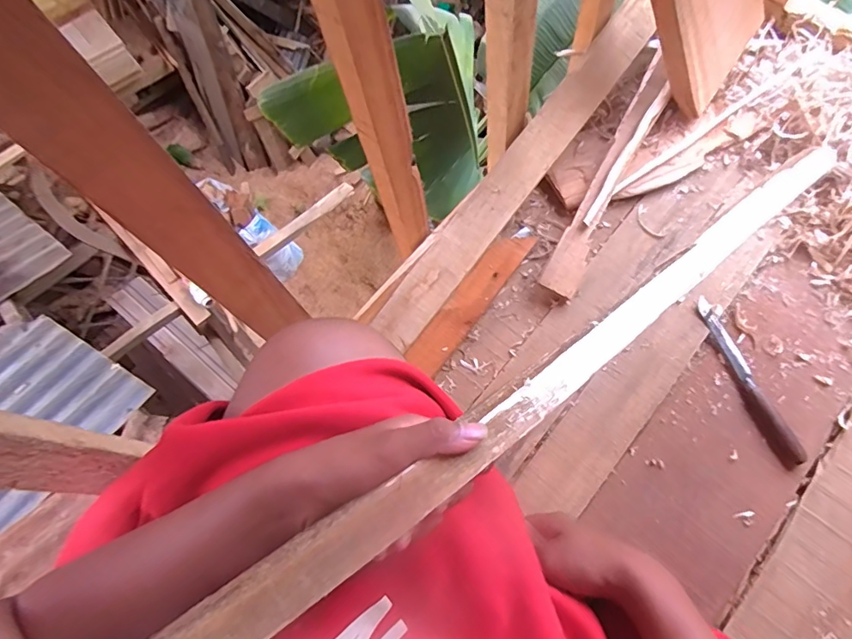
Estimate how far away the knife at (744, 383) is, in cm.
61.0
